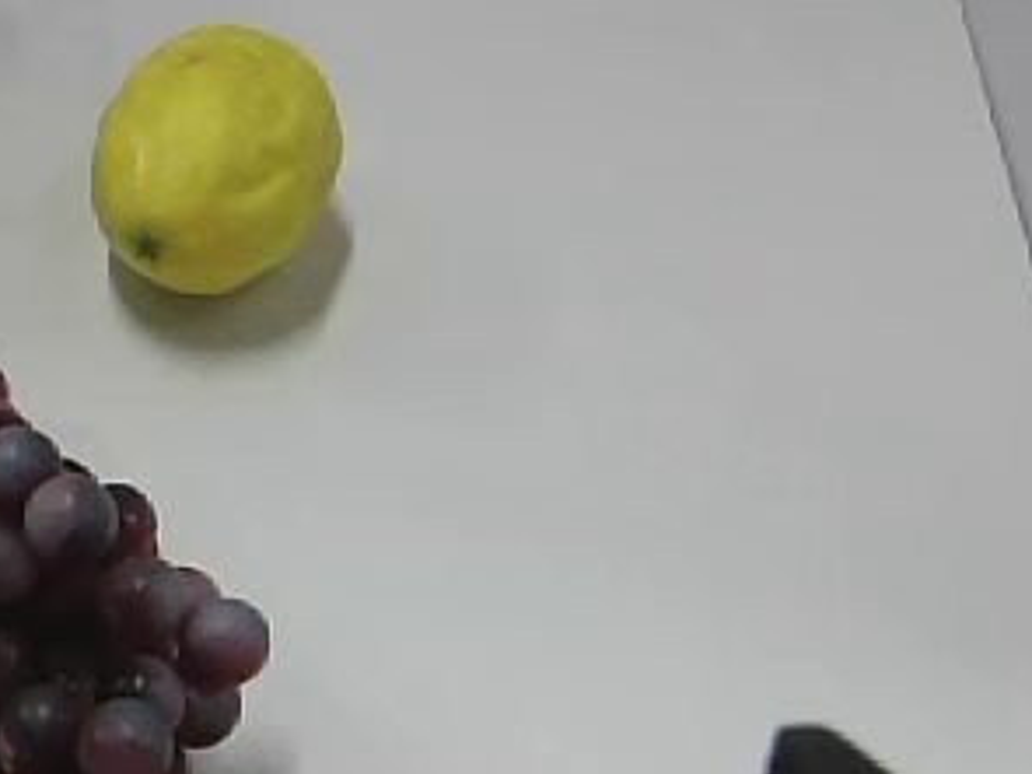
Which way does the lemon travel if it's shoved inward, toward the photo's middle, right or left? Right
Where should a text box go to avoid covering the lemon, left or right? Right
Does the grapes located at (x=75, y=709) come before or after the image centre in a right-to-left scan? After
